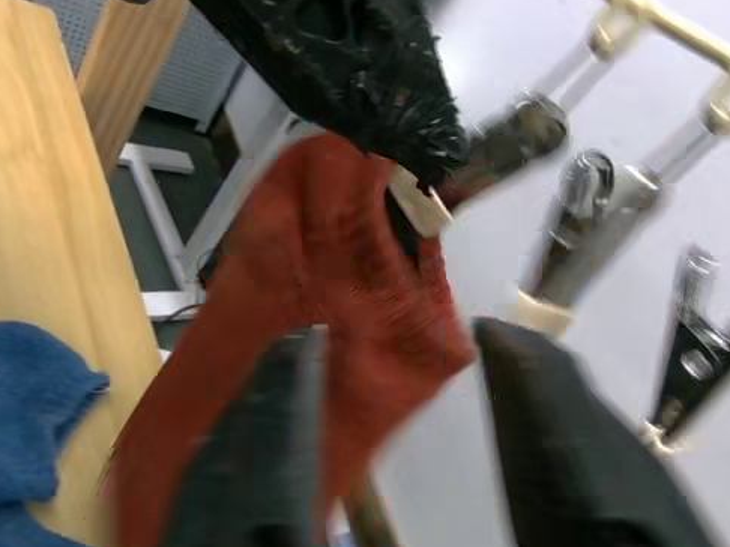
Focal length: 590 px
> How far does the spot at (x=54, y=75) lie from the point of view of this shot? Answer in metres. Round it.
around 0.45 metres
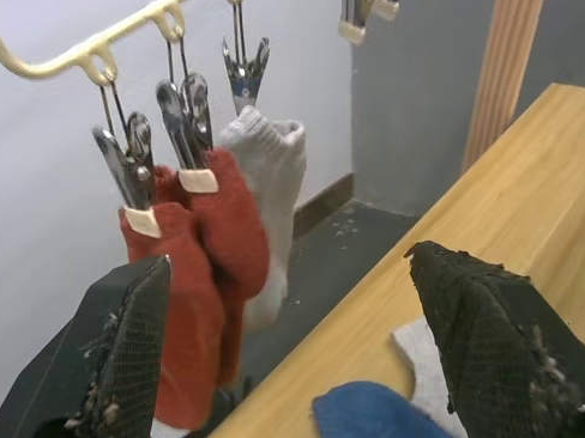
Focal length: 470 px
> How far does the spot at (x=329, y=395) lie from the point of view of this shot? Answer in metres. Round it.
around 0.32 metres
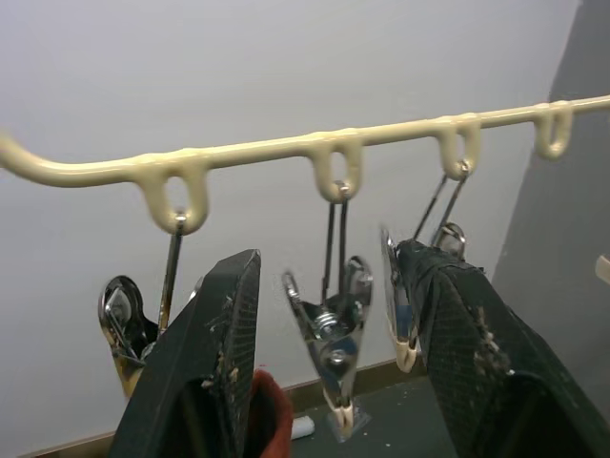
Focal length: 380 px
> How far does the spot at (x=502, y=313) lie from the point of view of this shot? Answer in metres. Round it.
around 0.07 metres
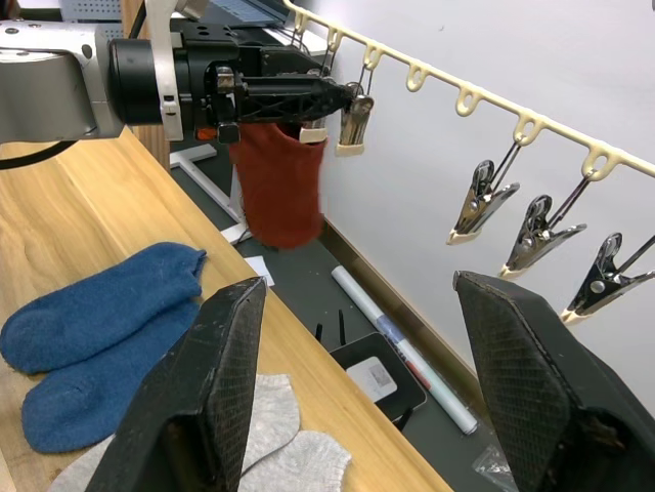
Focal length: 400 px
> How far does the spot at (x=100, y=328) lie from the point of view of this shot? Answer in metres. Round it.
around 0.36 metres
